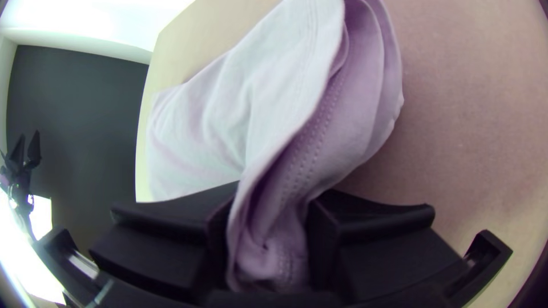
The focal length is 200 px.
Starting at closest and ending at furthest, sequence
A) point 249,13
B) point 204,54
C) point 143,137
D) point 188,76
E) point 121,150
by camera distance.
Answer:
point 249,13 → point 204,54 → point 188,76 → point 143,137 → point 121,150

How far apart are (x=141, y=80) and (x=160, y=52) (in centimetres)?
115.0

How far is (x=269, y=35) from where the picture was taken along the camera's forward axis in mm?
121

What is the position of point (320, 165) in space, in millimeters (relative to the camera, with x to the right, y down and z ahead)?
(18, 13, 73)

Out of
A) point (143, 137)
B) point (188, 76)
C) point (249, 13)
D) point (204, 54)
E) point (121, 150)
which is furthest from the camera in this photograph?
point (121, 150)

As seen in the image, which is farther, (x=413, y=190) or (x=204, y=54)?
(x=204, y=54)

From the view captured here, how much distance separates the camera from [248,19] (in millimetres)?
173

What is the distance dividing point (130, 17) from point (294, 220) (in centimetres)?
68.5

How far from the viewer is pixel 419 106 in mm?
76

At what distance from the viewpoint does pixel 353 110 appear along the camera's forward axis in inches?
2.98

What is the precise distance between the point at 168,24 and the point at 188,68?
0.298m

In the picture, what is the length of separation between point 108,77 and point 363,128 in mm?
1655

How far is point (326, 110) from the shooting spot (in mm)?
75

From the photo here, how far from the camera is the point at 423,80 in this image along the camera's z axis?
2.92 inches

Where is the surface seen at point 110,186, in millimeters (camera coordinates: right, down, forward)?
(-1243, 435, 1067)

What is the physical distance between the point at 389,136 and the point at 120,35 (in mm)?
926

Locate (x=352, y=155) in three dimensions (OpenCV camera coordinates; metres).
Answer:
(0.032, 0.011, 0.075)

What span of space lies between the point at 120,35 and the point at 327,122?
0.904 meters

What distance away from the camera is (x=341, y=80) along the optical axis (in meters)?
0.079

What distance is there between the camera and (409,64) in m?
0.079

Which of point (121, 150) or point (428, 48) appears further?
point (121, 150)

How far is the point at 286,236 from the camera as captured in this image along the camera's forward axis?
2.95 inches

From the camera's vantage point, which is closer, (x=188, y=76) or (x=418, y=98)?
(x=418, y=98)
